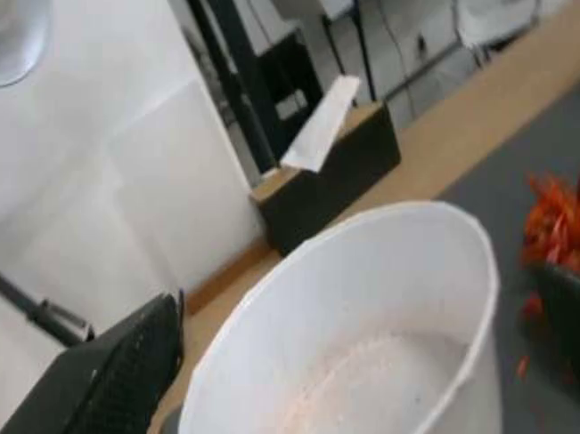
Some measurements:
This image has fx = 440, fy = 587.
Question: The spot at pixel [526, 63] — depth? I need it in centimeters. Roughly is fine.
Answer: 68 cm

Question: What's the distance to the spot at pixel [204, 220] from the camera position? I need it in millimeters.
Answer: 736 mm

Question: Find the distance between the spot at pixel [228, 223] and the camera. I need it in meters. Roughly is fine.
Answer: 0.74 m

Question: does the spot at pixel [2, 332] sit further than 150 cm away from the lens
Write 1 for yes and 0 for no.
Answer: 0

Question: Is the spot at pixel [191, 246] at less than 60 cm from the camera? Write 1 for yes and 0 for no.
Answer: 0

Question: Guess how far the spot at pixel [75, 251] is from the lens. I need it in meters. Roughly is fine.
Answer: 0.72 m

